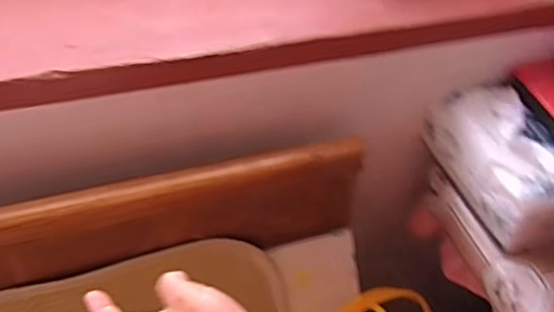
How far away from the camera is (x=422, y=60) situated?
675 millimetres

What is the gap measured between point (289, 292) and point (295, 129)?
0.607 feet

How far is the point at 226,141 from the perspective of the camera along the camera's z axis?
28.26 inches

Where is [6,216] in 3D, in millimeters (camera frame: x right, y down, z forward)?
(-229, 53, 550)

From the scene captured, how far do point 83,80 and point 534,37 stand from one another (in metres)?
0.411

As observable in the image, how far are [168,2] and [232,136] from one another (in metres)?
0.167

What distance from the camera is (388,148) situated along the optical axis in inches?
28.41

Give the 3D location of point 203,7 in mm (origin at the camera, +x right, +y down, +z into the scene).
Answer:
(-66, -134, 609)

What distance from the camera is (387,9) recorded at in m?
0.626

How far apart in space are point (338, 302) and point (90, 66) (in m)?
0.357

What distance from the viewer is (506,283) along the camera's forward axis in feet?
1.961

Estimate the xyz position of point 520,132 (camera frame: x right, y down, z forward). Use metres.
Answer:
(0.238, -0.022, 0.612)

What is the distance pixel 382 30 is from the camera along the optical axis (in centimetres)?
60.0

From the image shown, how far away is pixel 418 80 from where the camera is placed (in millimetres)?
687

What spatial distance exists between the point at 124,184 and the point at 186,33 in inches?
5.69

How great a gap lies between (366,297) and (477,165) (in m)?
0.201

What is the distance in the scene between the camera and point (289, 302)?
0.688 m

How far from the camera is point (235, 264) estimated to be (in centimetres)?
64.4
